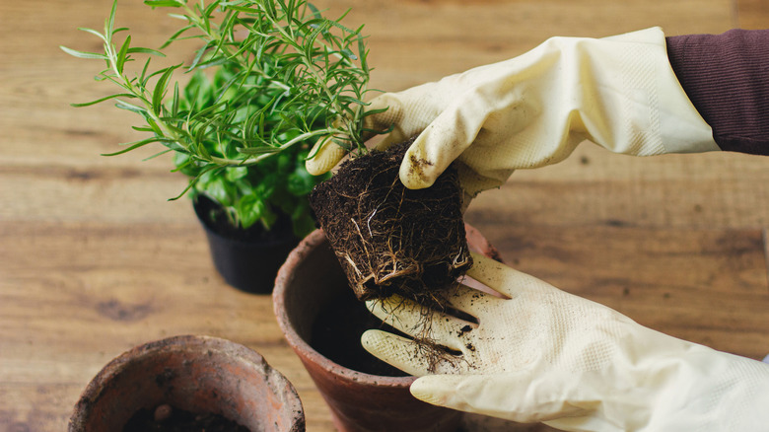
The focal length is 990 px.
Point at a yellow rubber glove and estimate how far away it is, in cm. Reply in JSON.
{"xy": [540, 110], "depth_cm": 66.2}
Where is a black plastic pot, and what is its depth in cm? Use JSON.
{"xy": [245, 250], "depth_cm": 77.8}
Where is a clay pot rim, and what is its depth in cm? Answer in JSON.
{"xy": [178, 346], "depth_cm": 64.2}
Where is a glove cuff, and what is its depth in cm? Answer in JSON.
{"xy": [658, 100], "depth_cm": 63.6}
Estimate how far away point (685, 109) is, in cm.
63.2
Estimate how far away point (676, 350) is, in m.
0.603
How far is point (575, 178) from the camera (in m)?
0.897
